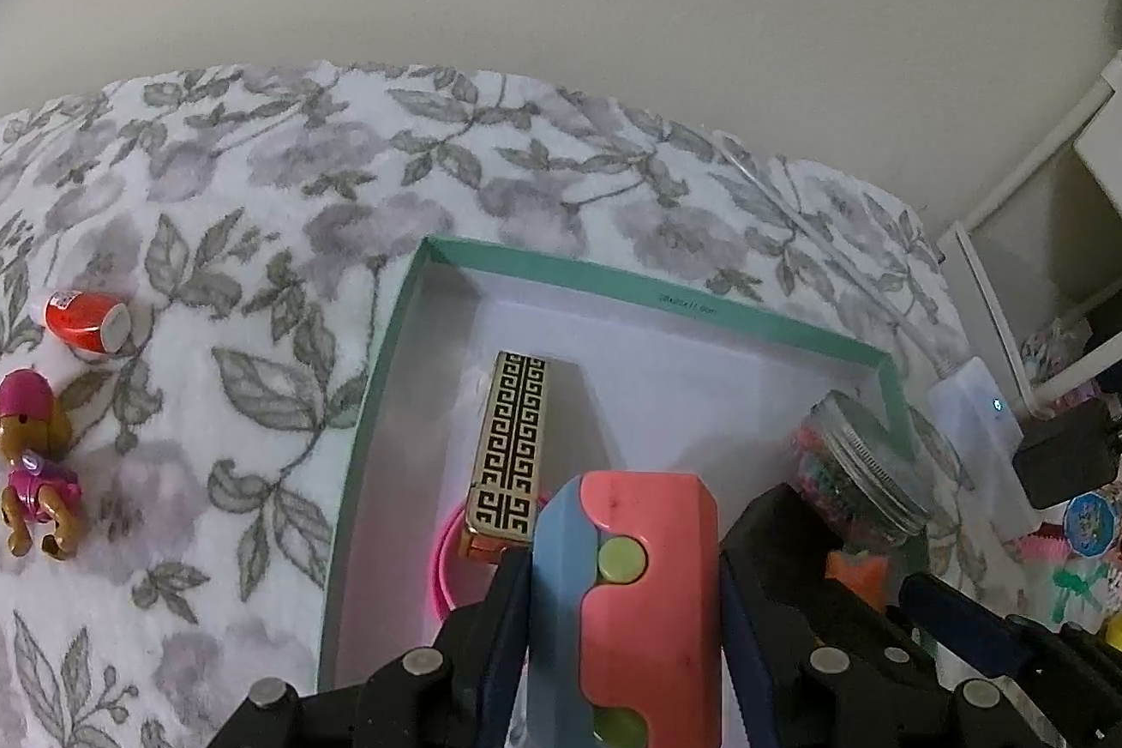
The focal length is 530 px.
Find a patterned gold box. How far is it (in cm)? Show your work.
Pixel: (510, 452)
Opposite edges: (476, 452), (540, 465)
Span in the image = sqrt((540 - 476)^2 + (465 - 452)^2) = 65 px
True span ≈ 2.0 cm
Distance from the camera = focal length * true span / span in the image = 530 * 2.0 / 65 = 16.3 cm
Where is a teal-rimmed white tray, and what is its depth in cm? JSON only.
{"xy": [645, 287], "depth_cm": 21.5}
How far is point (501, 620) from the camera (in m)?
0.095
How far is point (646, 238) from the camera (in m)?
0.261
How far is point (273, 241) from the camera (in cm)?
19.3
